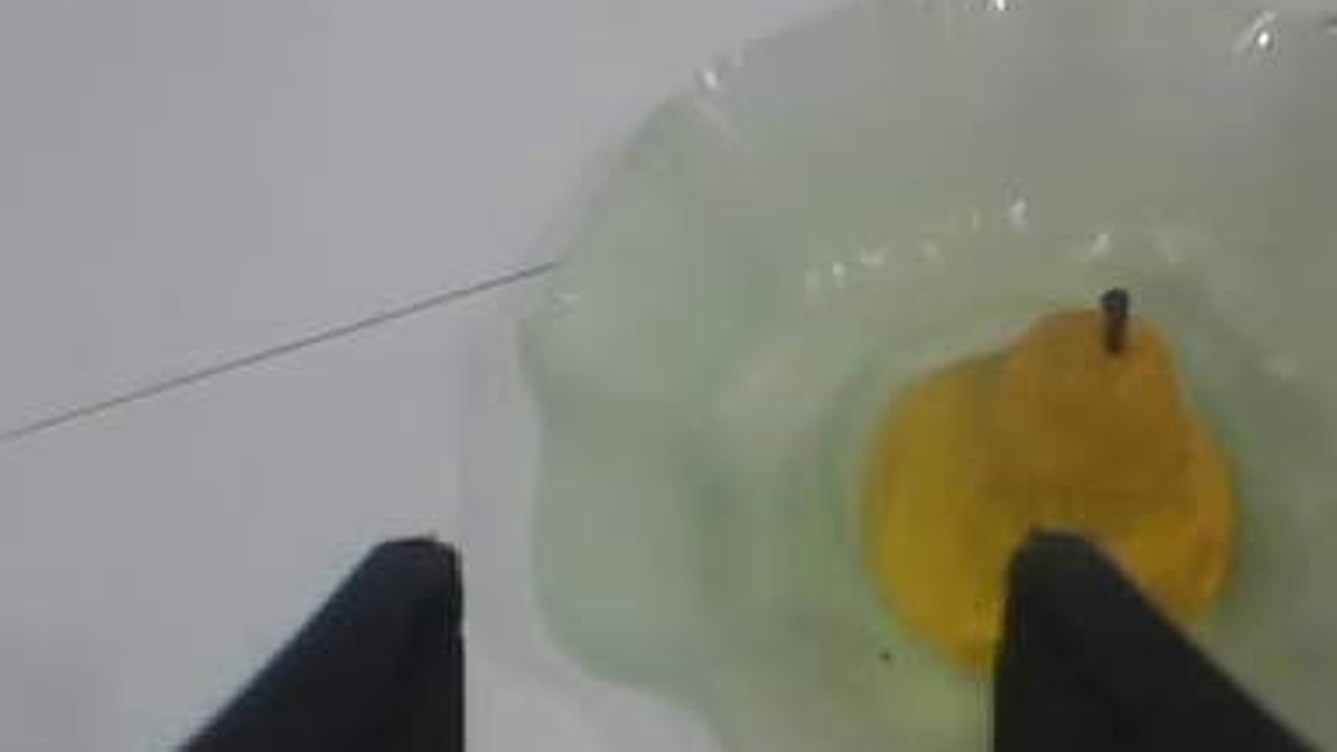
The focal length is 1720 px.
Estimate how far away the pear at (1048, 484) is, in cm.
35.0
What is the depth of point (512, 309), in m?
0.47
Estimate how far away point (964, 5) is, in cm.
43.0
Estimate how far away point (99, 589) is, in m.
0.44
